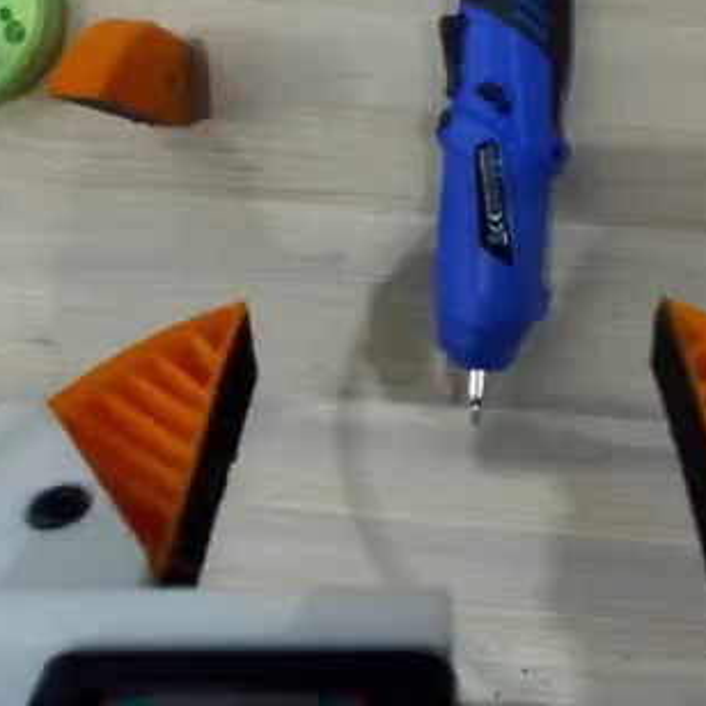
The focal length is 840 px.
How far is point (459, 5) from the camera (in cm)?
35.2
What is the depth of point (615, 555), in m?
0.390
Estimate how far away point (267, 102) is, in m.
0.386
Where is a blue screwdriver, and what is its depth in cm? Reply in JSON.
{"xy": [507, 30], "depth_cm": 34.1}
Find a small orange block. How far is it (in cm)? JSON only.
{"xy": [124, 67], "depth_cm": 32.0}
